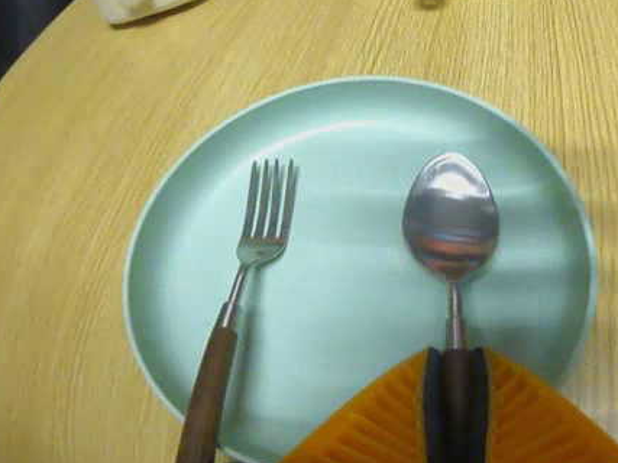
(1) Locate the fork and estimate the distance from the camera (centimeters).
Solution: (238,301), 19.9 centimeters
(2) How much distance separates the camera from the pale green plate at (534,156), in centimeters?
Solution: 18.7 centimeters.
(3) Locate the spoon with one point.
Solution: (449,232)
